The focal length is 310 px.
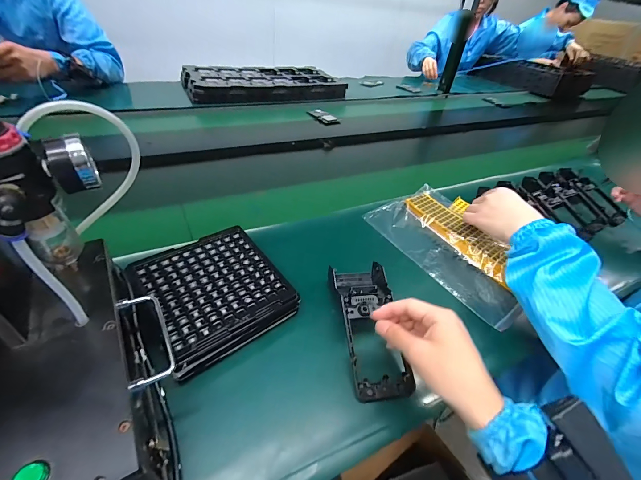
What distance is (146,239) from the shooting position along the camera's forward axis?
468 millimetres

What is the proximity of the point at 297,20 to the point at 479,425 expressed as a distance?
282.1 cm

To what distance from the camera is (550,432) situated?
0.789 ft

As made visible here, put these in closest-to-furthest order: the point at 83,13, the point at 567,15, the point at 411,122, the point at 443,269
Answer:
the point at 443,269
the point at 83,13
the point at 411,122
the point at 567,15

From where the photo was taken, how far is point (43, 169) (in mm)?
215

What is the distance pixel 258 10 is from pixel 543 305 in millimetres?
2584

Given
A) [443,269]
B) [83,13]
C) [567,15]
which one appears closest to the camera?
[443,269]

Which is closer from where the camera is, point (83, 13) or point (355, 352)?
point (355, 352)

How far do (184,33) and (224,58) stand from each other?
347mm

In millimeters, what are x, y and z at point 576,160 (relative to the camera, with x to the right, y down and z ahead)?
(687, -212, 822)

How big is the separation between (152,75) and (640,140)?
2186 mm

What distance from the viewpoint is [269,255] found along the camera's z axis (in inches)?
17.85

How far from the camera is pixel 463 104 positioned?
4.753 feet

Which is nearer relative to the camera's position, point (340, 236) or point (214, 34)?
point (340, 236)

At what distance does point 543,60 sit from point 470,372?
102.22 inches

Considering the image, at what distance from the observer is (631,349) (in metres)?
0.329

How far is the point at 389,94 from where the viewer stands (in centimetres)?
135.2

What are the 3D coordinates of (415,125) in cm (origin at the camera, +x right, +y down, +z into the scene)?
(44.4, -53.8, 143.8)

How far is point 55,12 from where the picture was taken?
3.296 ft

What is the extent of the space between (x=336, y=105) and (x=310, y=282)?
3.173 ft

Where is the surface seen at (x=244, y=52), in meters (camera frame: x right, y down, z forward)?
(-0.561, -1.387, 2.264)

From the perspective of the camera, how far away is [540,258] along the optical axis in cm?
39.8
